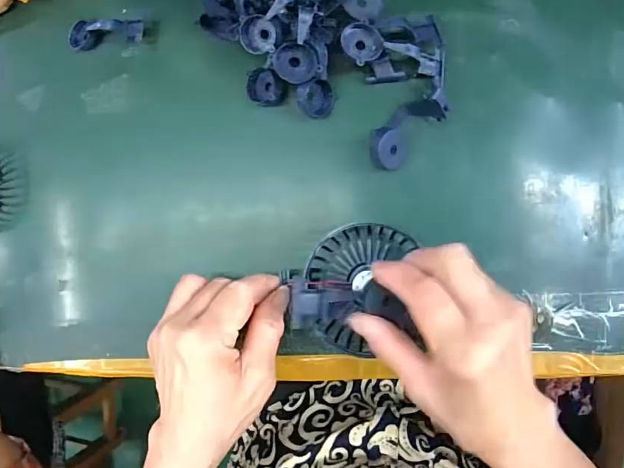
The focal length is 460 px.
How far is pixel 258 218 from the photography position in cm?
34.3

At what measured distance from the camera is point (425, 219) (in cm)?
32.6

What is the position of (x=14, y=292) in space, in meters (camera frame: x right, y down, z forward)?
(-0.276, 0.046, 0.366)

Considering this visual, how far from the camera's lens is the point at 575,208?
0.312 meters

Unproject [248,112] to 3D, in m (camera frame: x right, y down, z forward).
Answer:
(-0.044, -0.093, 0.343)

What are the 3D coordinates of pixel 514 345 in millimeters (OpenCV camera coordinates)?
(111, 52, 226)

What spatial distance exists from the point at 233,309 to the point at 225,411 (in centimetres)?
6.2

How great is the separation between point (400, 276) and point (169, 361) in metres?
0.145

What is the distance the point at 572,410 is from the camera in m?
0.892

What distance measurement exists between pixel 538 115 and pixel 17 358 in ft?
1.650

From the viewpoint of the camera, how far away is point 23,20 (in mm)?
363

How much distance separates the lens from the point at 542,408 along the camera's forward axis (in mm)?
238

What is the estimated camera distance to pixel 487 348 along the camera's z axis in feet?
0.713

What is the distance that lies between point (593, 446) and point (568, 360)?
85.9 cm

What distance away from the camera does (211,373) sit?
25.3cm

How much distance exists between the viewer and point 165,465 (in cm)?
26.2
